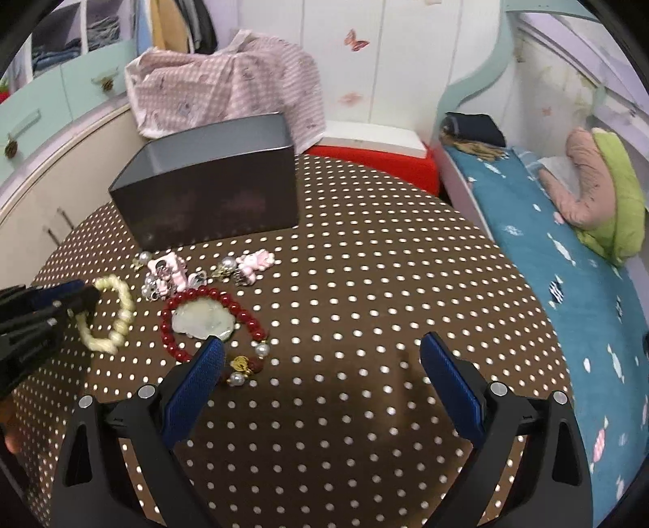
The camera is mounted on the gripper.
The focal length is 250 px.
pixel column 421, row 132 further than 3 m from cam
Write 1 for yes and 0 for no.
0
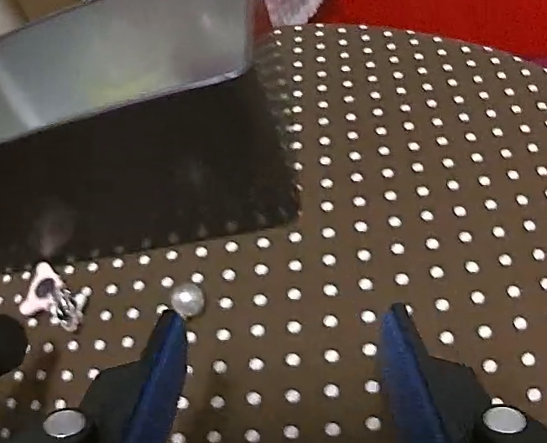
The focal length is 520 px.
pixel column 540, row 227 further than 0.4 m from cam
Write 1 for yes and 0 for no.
0
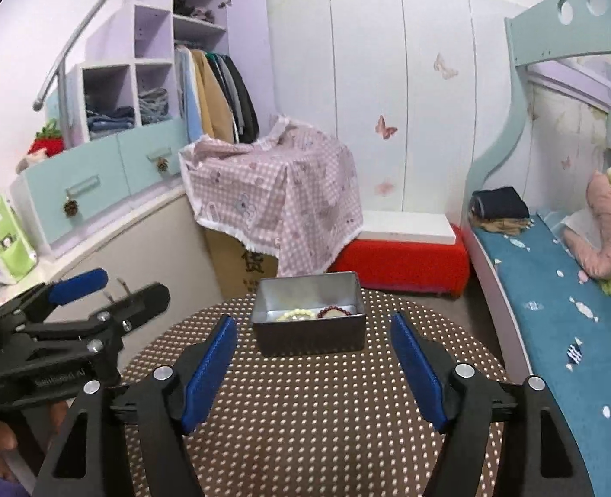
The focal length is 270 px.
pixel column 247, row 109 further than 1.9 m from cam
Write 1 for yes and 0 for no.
0
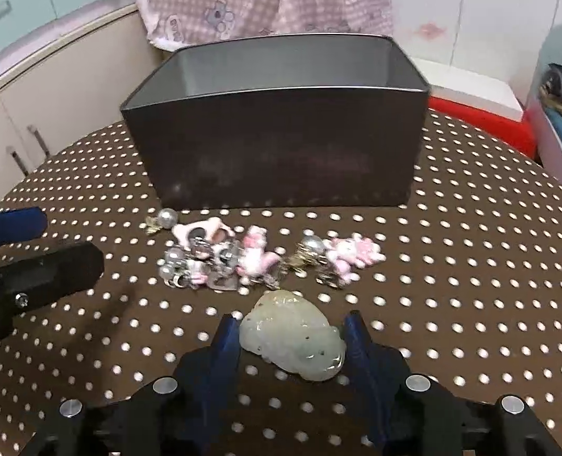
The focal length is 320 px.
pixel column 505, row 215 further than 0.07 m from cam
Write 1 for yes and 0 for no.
1
